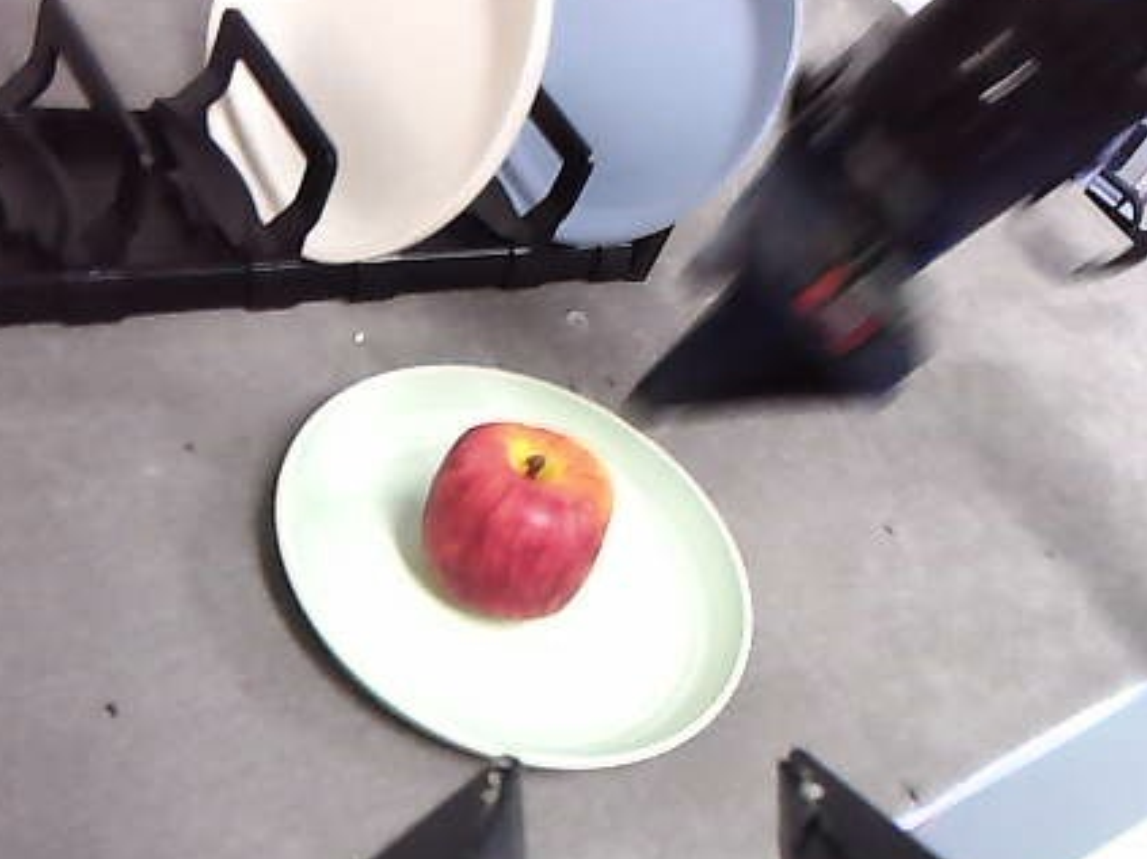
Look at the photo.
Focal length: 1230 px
To fit around the red apple, the fingers should spread 6.8 cm.
Of the blue plate seen at (x=673, y=47) and the pale green plate seen at (x=646, y=651), the one with the larger depth is the blue plate.
